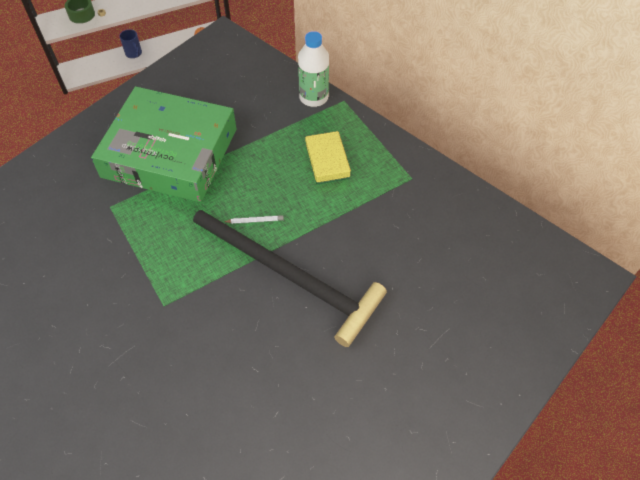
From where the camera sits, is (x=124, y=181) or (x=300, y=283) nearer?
(x=300, y=283)

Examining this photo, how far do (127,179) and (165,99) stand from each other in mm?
167

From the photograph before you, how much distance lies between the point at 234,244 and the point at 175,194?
15.7 cm

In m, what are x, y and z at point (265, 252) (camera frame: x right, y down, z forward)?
(-0.088, 0.020, 1.046)

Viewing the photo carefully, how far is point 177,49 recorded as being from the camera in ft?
4.40

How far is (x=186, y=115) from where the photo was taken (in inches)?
45.77

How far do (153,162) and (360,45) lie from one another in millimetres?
651

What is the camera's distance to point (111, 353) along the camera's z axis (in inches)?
38.62

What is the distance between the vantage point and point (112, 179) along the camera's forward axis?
3.776 feet

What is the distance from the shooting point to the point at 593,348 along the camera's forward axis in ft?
6.46

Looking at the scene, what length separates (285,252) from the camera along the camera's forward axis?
1078 millimetres

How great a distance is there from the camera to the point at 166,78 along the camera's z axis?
1295mm

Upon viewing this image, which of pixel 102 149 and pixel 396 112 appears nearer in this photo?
pixel 102 149

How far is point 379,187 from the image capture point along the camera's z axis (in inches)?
45.26

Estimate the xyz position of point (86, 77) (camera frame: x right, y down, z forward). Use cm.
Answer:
(-92.5, -64.4, 256.1)

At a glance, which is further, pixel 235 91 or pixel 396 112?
pixel 396 112

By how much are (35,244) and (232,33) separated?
60.2 centimetres
